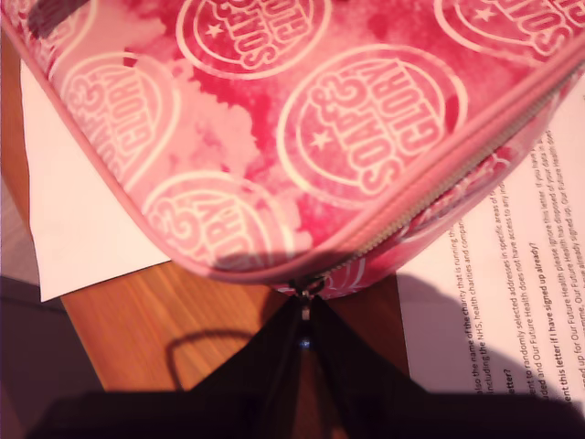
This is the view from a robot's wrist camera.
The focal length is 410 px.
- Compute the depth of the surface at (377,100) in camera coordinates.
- 115 mm
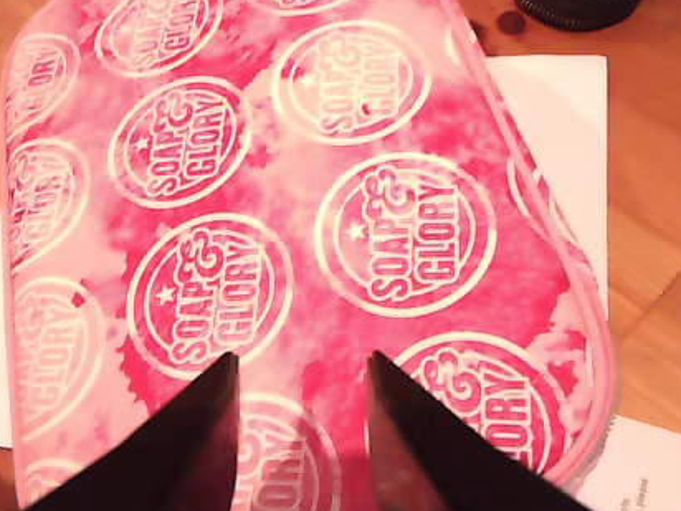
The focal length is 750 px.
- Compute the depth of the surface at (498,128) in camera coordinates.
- 242 mm
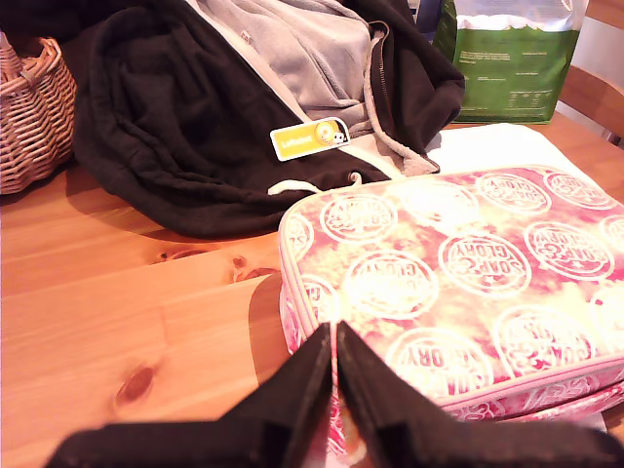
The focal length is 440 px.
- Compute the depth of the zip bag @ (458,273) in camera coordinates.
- 269 mm
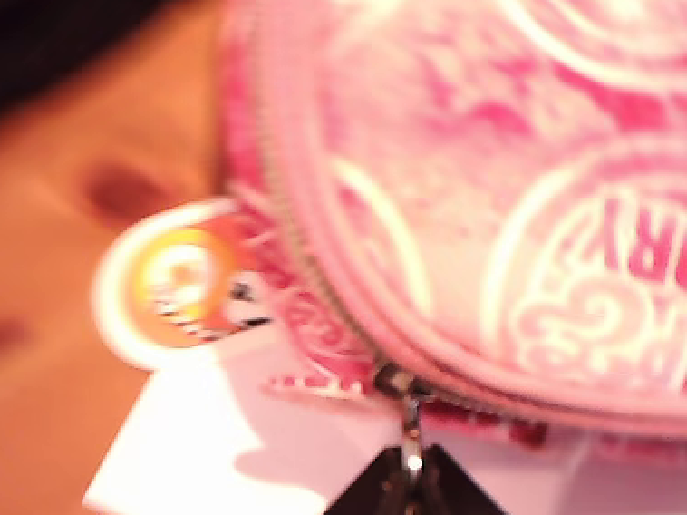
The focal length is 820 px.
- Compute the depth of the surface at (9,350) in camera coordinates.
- 217 mm
